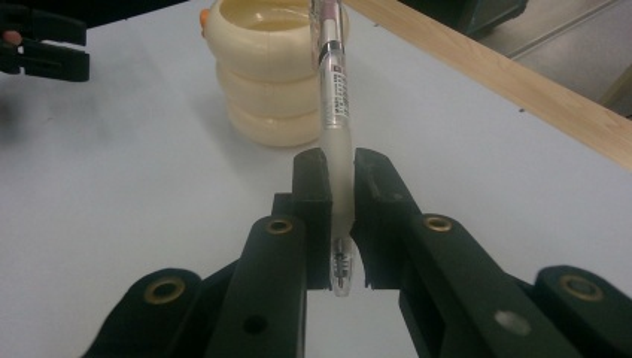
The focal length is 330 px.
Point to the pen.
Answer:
(333, 96)

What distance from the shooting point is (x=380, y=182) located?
88mm

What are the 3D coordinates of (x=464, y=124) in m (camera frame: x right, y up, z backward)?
(0.136, 0.049, -0.294)

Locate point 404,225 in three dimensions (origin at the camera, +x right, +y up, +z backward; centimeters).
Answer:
(2.1, -1.1, -7.7)

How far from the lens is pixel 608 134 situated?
0.317m

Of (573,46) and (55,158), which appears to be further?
(573,46)

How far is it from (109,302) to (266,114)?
0.161 m

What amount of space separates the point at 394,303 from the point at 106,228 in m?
0.203

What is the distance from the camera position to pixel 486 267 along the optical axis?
60mm

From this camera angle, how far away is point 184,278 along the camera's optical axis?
62 millimetres

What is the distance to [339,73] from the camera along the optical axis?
125 mm

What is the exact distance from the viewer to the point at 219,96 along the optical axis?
1.046 feet

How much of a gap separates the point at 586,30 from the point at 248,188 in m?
2.433

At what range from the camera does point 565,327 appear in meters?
0.054

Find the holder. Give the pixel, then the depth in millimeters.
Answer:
[263,73], 214 millimeters

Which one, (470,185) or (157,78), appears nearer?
(470,185)

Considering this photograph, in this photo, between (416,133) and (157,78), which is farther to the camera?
(157,78)

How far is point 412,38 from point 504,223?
29.1cm

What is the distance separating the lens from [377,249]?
80 mm
